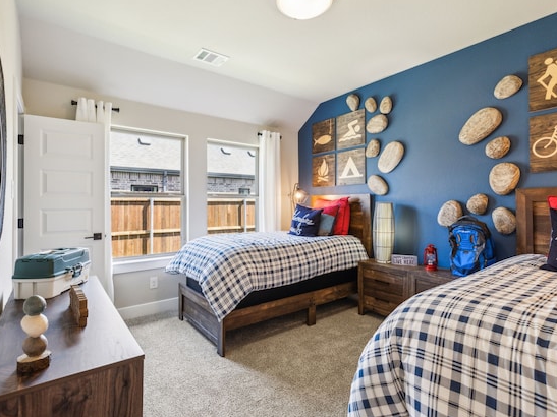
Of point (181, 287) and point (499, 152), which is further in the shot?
point (181, 287)

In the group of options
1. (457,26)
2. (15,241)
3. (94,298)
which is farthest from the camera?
(457,26)

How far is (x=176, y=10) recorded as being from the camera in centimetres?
222

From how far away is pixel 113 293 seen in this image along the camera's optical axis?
10.0 ft

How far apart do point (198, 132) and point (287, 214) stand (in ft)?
5.85

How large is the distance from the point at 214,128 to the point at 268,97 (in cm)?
81

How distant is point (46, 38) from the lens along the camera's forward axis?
2468 mm

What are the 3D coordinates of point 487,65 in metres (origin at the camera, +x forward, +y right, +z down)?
(2.63, 1.88, -1.29)

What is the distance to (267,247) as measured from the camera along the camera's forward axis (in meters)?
2.66

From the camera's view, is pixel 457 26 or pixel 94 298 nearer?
pixel 94 298

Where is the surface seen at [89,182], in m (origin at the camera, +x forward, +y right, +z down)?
(2.84, -1.79, -0.25)

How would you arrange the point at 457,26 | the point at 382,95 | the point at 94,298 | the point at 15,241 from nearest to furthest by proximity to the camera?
the point at 94,298 < the point at 15,241 < the point at 457,26 < the point at 382,95

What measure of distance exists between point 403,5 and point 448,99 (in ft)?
3.82

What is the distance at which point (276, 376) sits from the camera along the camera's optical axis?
205 cm

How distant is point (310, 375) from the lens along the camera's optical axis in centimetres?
206

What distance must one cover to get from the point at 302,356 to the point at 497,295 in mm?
1542

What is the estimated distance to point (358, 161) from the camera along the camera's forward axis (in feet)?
12.2

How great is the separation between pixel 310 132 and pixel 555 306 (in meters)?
3.78

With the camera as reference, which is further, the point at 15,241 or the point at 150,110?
the point at 150,110

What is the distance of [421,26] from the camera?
2407 millimetres

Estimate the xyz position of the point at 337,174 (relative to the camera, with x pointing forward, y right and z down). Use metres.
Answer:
(4.03, 0.81, -0.47)

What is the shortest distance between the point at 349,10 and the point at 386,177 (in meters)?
1.83

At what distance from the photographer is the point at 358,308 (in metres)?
3.20
